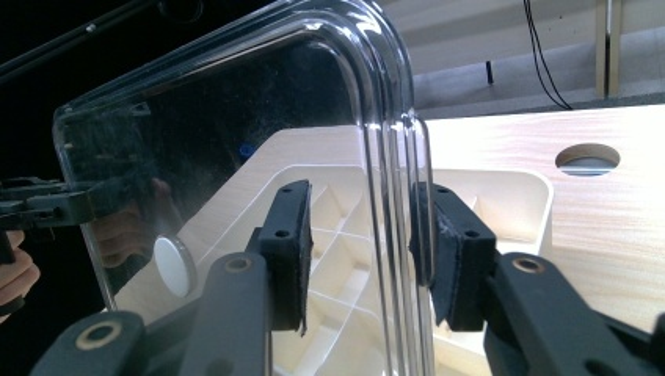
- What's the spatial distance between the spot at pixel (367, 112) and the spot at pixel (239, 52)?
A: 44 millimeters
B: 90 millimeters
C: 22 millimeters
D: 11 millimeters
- B
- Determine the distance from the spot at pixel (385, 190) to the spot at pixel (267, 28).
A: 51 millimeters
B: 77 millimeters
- B
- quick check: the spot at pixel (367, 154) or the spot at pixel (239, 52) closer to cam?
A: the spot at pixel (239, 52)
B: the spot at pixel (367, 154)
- B
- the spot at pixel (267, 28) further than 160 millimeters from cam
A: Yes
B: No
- B
